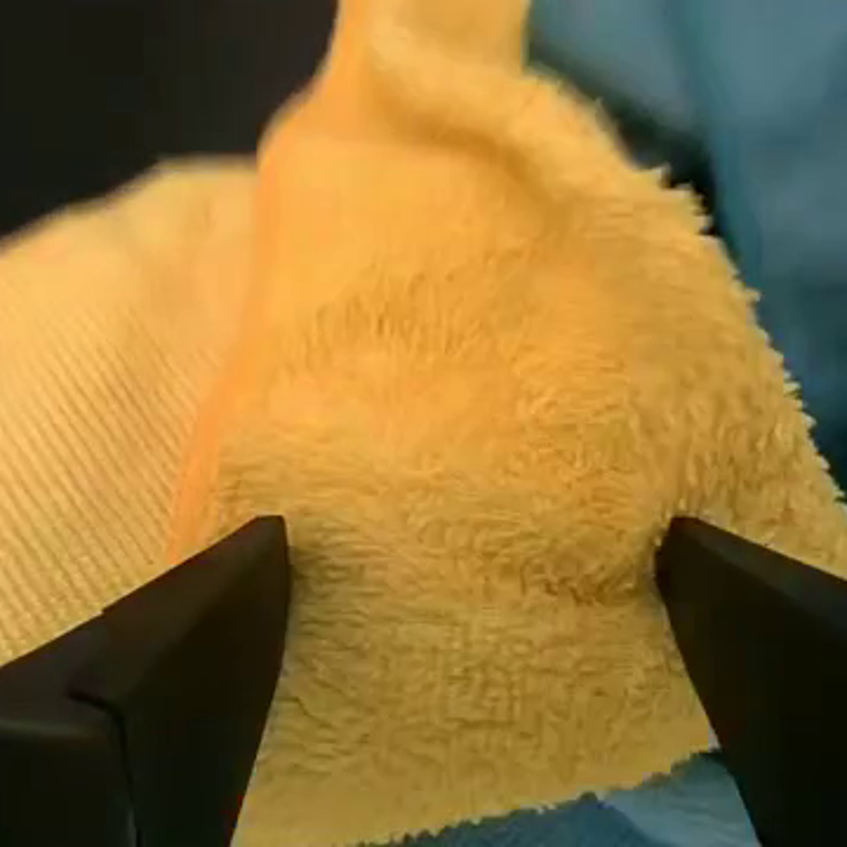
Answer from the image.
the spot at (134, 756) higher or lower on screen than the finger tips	lower
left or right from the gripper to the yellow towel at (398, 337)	left
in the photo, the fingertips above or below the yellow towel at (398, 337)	below
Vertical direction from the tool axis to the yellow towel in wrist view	up
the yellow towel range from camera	0.12 metres
